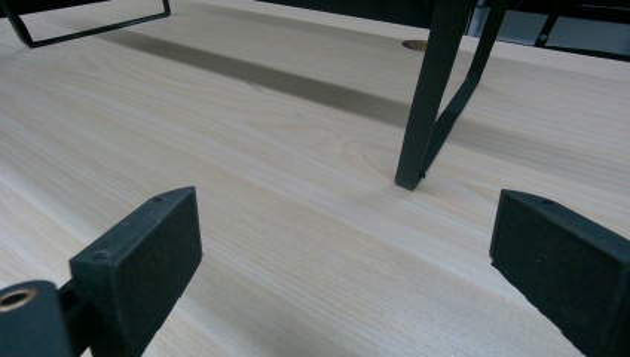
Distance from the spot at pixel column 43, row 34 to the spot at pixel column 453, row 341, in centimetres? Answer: 31.5cm
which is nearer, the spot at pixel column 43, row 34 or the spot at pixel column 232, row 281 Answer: The spot at pixel column 232, row 281
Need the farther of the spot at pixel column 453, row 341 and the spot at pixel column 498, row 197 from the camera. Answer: The spot at pixel column 498, row 197
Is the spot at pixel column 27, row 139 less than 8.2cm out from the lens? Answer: No
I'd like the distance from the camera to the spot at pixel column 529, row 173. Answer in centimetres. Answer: 12.2cm
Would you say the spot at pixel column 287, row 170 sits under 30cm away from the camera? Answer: Yes
